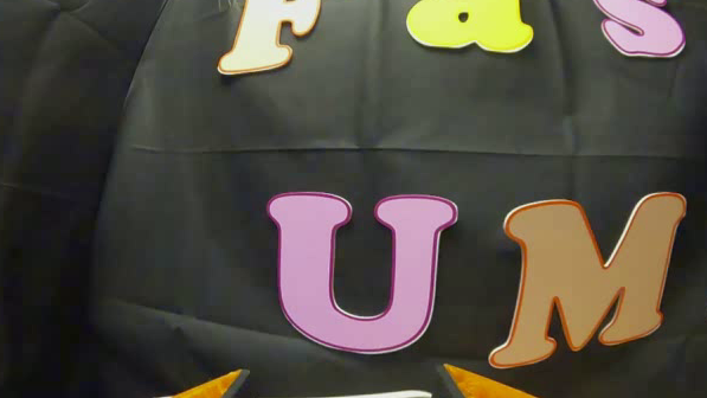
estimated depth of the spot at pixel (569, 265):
46.8 centimeters
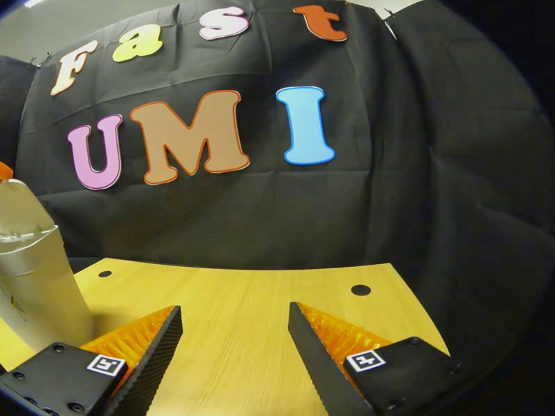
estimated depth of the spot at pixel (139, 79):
62.8 centimeters
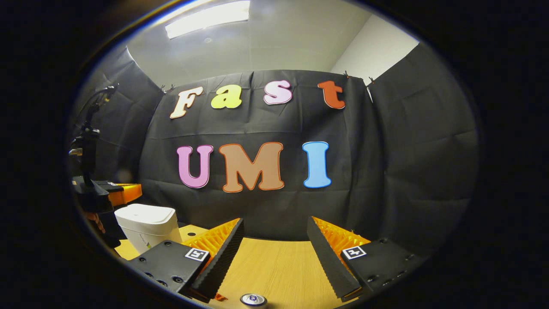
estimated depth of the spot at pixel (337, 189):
73.0 centimeters
